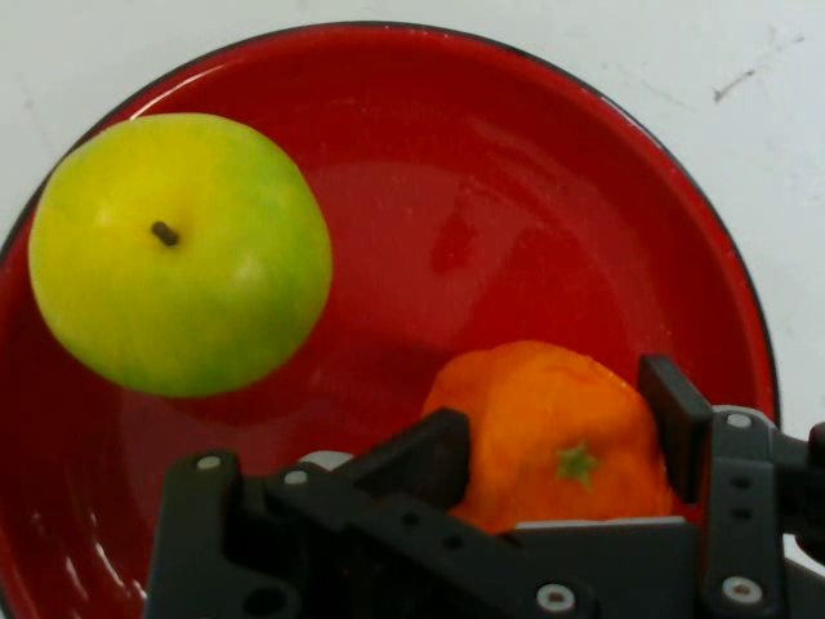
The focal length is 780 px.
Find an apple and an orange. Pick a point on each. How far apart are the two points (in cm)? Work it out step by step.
Apple: pixel (178, 250), depth ≈ 18.7 cm
Orange: pixel (569, 400), depth ≈ 17.0 cm
Gap in the image plane ≈ 9.6 cm
Depth gap = 18.7 − 17.0 = 1.7 cm
Total distance = √(gap in the image plane² + depth gap²) = √(9.6² + 1.7²) = 9.7 cm
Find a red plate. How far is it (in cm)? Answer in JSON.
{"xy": [516, 168], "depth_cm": 26.0}
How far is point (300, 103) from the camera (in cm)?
25.3
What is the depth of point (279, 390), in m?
0.244
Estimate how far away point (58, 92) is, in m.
0.267
